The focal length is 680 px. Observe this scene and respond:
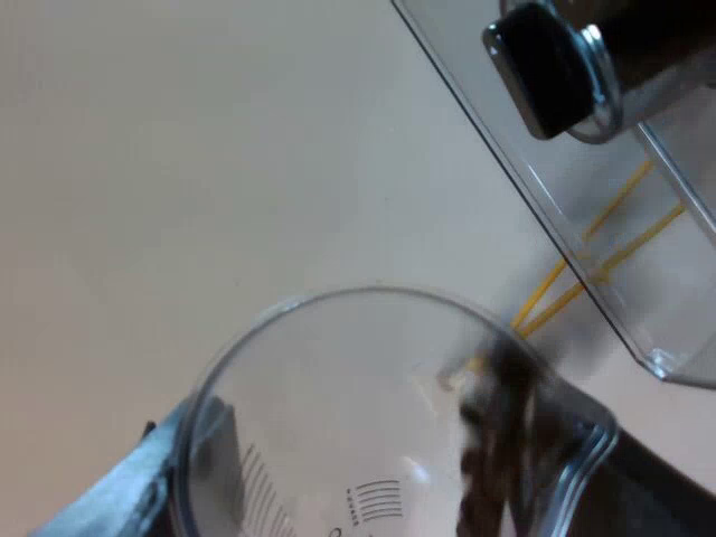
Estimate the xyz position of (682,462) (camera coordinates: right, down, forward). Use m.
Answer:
(0.403, 0.226, 0.873)

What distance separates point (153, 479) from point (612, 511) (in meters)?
0.06

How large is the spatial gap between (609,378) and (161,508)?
2.787ft

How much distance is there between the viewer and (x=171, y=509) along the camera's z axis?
82 millimetres

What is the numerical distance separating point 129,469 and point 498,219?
0.78 meters

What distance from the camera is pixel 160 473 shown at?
0.09 meters

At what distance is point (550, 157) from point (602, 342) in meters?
0.24

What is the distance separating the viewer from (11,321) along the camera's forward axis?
2.055 feet

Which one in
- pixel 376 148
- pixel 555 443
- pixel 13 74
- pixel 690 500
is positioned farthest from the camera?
pixel 376 148

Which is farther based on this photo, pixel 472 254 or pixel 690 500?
pixel 472 254

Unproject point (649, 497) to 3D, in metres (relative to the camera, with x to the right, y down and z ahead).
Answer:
(0.033, 0.025, 0.079)

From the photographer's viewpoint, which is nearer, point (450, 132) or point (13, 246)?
point (13, 246)

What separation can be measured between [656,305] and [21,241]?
0.73 meters

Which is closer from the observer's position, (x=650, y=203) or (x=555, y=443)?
(x=555, y=443)

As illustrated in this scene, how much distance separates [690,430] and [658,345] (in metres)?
0.12

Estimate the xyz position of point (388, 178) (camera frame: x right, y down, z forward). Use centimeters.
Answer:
(2.5, -12.4, 78.4)

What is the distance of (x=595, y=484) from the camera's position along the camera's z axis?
88 mm

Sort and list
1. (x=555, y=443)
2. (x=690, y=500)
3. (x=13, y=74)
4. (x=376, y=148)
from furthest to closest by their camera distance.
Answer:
1. (x=376, y=148)
2. (x=13, y=74)
3. (x=555, y=443)
4. (x=690, y=500)

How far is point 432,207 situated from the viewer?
0.81 meters

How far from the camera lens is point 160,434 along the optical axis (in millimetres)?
97

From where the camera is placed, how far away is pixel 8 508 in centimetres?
61.7

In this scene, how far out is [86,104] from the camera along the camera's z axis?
647 mm

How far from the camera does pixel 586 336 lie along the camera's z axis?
85.6 centimetres
